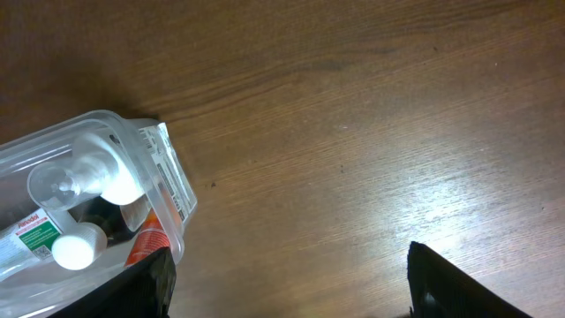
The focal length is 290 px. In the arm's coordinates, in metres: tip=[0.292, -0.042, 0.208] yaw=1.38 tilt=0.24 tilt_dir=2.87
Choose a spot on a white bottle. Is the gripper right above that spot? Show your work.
White bottle: at (67, 180)
Going straight down, the gripper lands at: (277, 151)
Error right in the image ≈ -0.124 m
Error up in the image ≈ 0.007 m (measured in the arm's xy plane; from this camera angle, the point appears below the landing spot)
Image right, in the arm's axes = (cos(yaw), sin(yaw)) = (cos(1.38), sin(1.38)) = (0.190, 0.982)
Image up, in the arm's axes = (-sin(yaw), cos(yaw)) = (-0.982, 0.190)
Move = error right × image right + error up × image up = -0.124 × (0.190, 0.982) + 0.007 × (-0.982, 0.190) = (-0.030, -0.120) m
Goal = tip + move = (0.292, -0.042) + (-0.030, -0.120) = (0.262, -0.162) m
Distance to move = √((-0.030)² + (-0.120)²) = 0.124 m
Lined up (within 0.02 m)? 0.124 ≥ 0.02, so no
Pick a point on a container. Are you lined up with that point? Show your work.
Container: at (46, 286)
Going straight down, the gripper lands at: (277, 151)
Error right in the image ≈ -0.274 m
Error up in the image ≈ -0.164 m
Image right, in the arm's axes = (cos(yaw), sin(yaw)) = (cos(1.38), sin(1.38)) = (0.190, 0.982)
Image up, in the arm's axes = (-sin(yaw), cos(yaw)) = (-0.982, 0.190)
Move = error right × image right + error up × image up = -0.274 × (0.190, 0.982) + (-0.164) × (-0.982, 0.190) = (0.109, -0.300) m
Goal = tip + move = (0.292, -0.042) + (0.109, -0.300) = (0.401, -0.342) m
Distance to move = √(0.109² + (-0.300)²) = 0.319 m
Lined up (within 0.02 m)? 0.319 ≥ 0.02, so no
